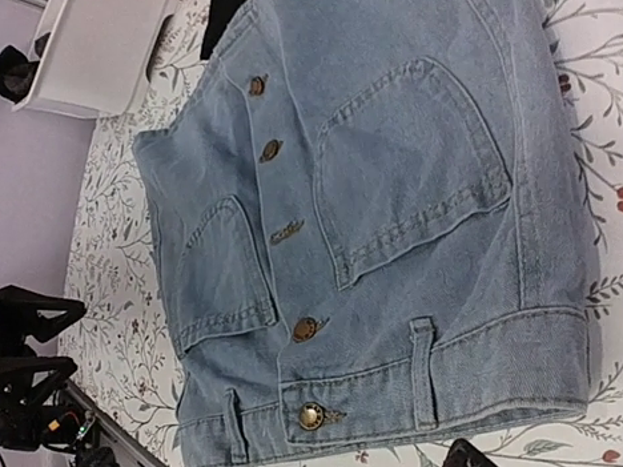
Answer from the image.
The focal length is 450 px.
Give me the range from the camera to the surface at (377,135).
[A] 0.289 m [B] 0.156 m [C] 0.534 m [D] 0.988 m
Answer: A
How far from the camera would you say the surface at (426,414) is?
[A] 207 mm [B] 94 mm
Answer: A
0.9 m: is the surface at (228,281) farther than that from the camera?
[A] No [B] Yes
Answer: A
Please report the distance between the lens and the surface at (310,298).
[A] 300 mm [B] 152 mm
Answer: A
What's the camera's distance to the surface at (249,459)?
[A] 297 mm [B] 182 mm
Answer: A
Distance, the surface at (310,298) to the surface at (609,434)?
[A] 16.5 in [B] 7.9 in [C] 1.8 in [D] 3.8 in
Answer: B
